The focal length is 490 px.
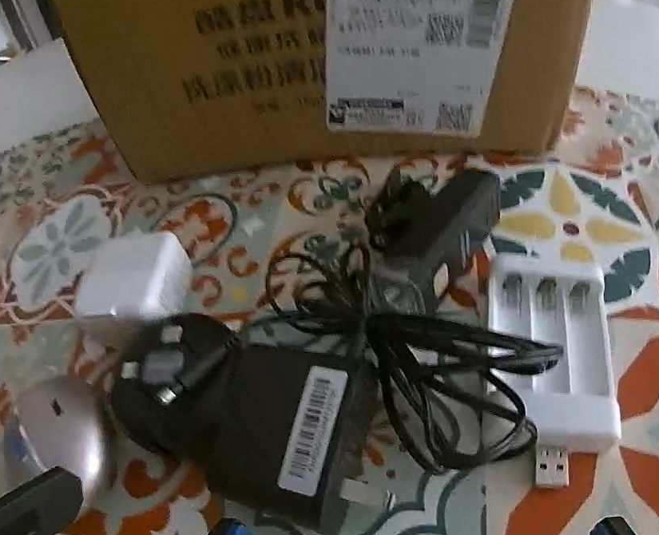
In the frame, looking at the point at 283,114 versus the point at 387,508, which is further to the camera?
the point at 283,114

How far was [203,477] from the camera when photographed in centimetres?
16.6

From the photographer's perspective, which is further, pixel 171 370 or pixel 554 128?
pixel 554 128

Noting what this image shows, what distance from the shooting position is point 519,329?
175mm

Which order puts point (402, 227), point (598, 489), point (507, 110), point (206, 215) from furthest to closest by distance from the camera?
point (206, 215)
point (507, 110)
point (402, 227)
point (598, 489)

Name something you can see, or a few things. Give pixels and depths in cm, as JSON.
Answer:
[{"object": "black power brick", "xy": [286, 433], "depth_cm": 13.9}, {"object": "white battery charger", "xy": [585, 354], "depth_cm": 16.4}]

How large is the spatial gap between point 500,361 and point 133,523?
14.5 centimetres

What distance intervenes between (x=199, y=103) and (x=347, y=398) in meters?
0.166

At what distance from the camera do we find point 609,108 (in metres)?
0.276

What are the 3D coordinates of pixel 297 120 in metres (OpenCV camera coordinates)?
(-0.018, -0.074, 0.238)

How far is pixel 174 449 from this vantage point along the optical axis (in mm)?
161

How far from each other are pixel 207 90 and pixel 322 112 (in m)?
0.057

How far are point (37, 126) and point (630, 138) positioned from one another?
18.78 inches

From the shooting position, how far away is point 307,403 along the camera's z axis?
14.2 cm

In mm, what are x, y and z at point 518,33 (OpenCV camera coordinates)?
(74, -106, 186)

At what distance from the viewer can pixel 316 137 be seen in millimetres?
246

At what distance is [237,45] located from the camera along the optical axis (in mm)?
203

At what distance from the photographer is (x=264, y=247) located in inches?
9.07
